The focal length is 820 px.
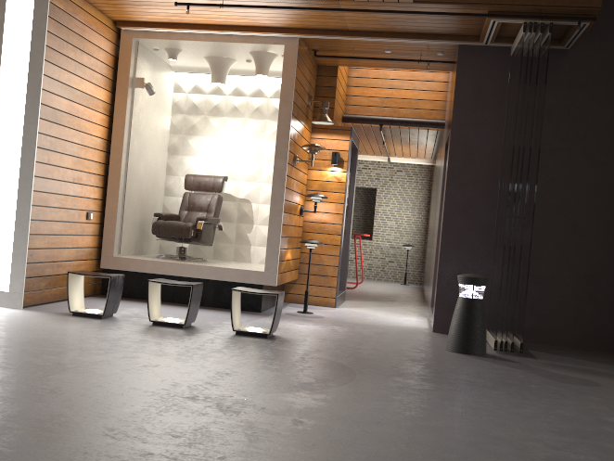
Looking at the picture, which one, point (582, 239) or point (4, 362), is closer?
point (4, 362)

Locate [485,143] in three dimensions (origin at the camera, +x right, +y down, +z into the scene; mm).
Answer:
(1856, -910, 8719)

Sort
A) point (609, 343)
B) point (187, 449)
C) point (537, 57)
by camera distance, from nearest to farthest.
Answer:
point (187, 449)
point (537, 57)
point (609, 343)

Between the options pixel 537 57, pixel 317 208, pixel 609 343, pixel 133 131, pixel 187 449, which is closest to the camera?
pixel 187 449

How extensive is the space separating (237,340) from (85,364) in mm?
1858

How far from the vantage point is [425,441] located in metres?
3.95

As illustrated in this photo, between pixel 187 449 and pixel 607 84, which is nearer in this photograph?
pixel 187 449

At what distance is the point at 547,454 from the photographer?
3.94m

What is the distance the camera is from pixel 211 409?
414cm

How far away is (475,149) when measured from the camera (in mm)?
8731

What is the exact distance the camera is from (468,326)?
23.8 feet

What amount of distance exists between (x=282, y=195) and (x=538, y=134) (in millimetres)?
2702

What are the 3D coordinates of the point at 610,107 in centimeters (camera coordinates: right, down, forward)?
(307, -125, 857)

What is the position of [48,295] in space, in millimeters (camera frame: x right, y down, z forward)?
(-2530, 636, 7900)

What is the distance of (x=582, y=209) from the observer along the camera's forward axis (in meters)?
8.59

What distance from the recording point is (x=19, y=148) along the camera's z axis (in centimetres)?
738

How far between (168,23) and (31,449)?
6.52 m

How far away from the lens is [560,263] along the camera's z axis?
8612mm

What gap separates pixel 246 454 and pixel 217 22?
619 centimetres

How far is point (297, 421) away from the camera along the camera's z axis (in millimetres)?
4075

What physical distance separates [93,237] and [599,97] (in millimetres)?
5519

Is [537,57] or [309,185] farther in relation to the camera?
[309,185]

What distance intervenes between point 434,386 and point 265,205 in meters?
5.44
